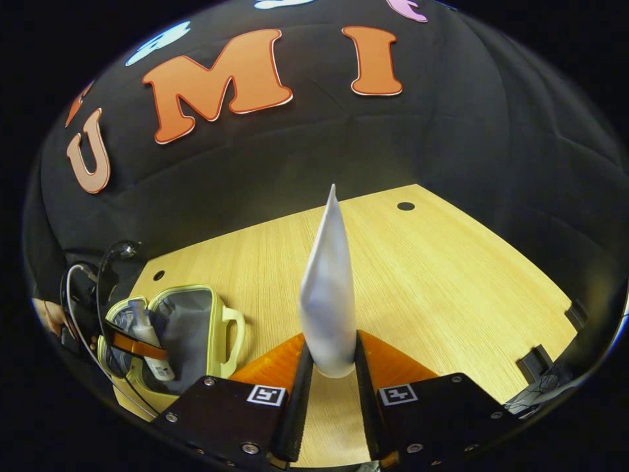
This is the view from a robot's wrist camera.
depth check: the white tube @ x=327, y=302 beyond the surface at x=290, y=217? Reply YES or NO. NO
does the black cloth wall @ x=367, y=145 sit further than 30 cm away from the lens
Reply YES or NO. YES
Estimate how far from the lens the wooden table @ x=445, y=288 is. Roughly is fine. roughly 34 cm
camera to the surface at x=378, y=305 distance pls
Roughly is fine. roughly 35 cm
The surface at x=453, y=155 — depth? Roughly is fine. roughly 60 cm
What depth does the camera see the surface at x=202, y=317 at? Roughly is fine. roughly 38 cm
